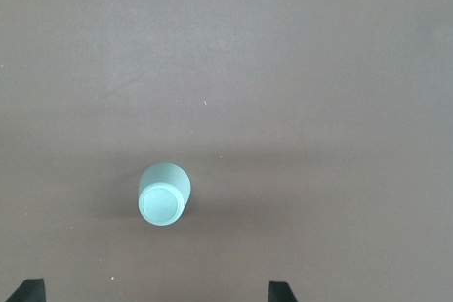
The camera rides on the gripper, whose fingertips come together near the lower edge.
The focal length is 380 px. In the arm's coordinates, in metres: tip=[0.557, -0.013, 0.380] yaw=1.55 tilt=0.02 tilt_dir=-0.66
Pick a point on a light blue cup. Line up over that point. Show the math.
Light blue cup: at (165, 186)
Spot straight below the gripper: (179, 158)
Offset right in the image ≈ -0.016 m
Offset up in the image ≈ -0.020 m
Image right, in the arm's axes = (cos(yaw), sin(yaw)) = (cos(1.55), sin(1.55)) = (0.021, 1.000)
Image up, in the arm's axes = (-sin(yaw), cos(yaw)) = (-1.000, 0.021)
Move = offset right * image right + offset up * image up = -0.016 * (0.021, 1.000) + (-0.020) * (-1.000, 0.021) = (0.020, -0.016) m
Goal = tip + move = (0.557, -0.013) + (0.020, -0.016) = (0.577, -0.029) m
Distance to move = sqrt(0.020^2 + (-0.016)^2) = 0.026 m
Already lined up (within 0.02 m)? 0.026 >= 0.02, so no
